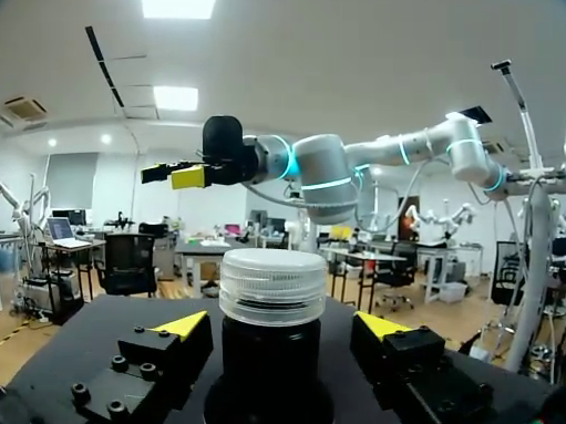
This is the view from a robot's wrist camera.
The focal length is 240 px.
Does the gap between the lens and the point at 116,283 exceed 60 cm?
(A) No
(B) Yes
B
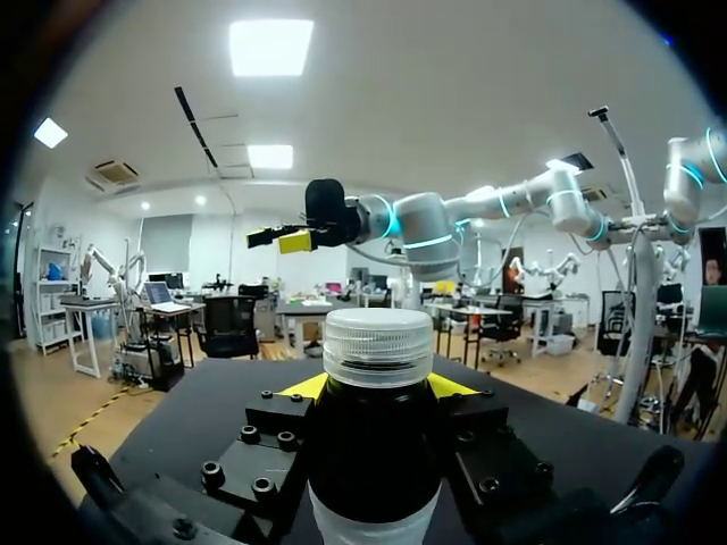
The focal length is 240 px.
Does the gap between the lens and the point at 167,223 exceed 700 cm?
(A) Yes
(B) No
B
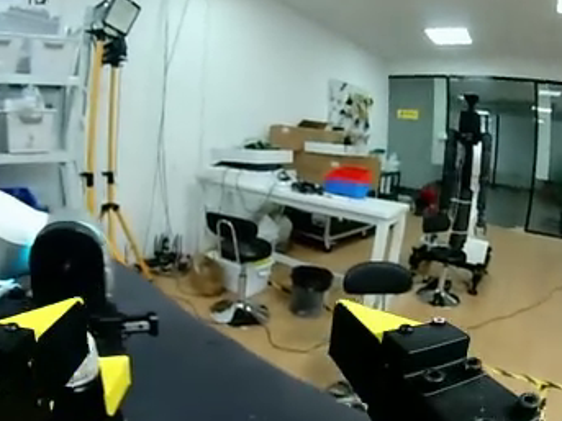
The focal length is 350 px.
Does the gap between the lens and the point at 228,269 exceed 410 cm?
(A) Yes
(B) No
B
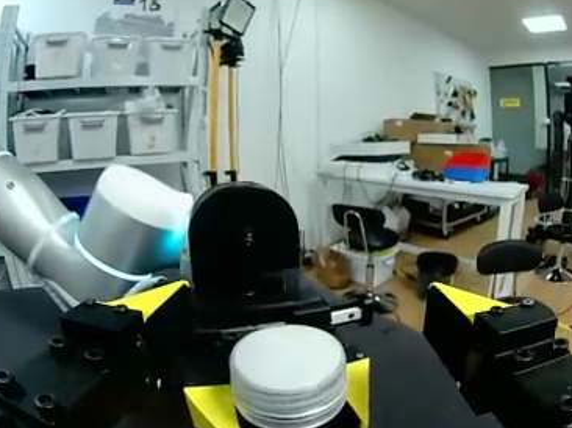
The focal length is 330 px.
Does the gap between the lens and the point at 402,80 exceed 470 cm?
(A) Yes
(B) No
B
